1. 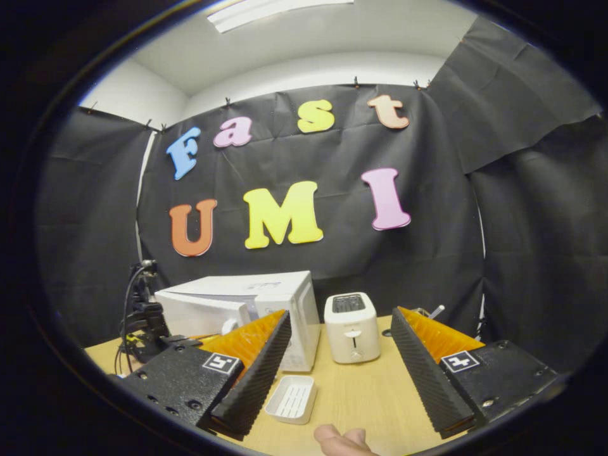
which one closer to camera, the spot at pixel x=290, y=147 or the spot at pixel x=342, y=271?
spot at pixel x=342, y=271

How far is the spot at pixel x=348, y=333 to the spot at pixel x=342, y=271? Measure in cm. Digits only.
43.4

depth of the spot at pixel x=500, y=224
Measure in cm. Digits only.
51.4

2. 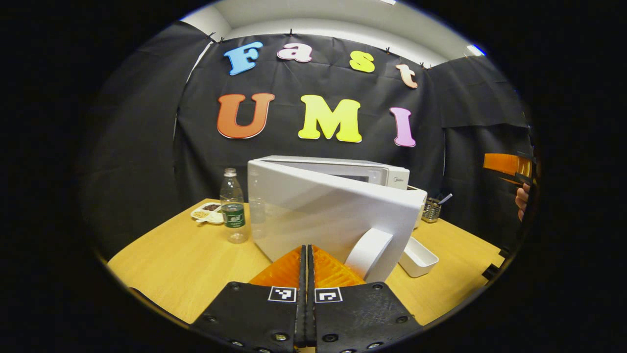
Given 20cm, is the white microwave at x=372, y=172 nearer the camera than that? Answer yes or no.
No

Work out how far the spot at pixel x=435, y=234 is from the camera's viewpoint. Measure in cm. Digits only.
39.1

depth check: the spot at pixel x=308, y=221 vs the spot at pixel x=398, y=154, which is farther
spot at pixel x=398, y=154

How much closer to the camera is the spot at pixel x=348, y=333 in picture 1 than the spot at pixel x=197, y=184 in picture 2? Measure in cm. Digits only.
27.3

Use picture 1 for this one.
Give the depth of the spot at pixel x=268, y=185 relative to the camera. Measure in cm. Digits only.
92.9

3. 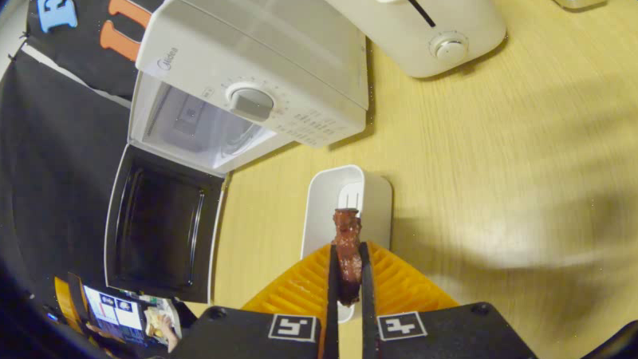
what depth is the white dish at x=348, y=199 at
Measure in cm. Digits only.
25.7

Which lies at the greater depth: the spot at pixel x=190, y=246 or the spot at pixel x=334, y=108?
spot at pixel x=190, y=246

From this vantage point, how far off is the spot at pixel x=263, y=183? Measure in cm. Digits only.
43.7

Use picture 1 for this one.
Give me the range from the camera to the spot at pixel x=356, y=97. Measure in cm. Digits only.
91.9

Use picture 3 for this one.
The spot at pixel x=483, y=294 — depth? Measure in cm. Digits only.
14.5

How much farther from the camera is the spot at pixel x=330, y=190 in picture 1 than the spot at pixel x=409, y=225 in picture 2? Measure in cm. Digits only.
77.5

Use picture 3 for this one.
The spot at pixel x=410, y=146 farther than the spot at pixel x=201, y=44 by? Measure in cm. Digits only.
9.0

